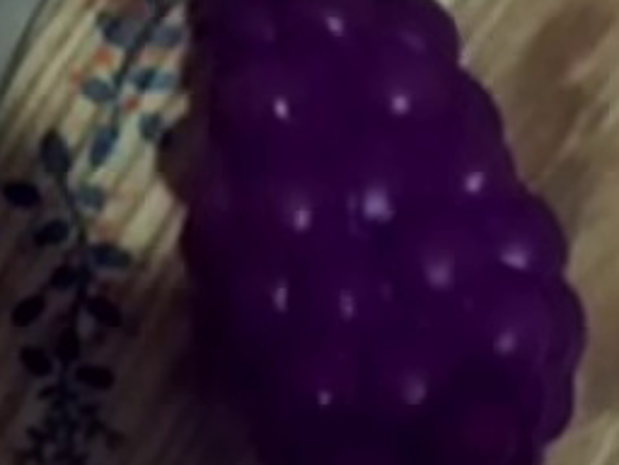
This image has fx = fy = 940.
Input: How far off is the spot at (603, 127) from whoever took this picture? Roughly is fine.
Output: The depth is 20 centimetres.
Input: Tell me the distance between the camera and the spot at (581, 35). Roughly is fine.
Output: Depth: 20 centimetres.
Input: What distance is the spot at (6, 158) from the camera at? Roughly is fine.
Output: 19 centimetres, roughly.
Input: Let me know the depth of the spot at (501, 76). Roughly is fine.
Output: Roughly 20 centimetres.
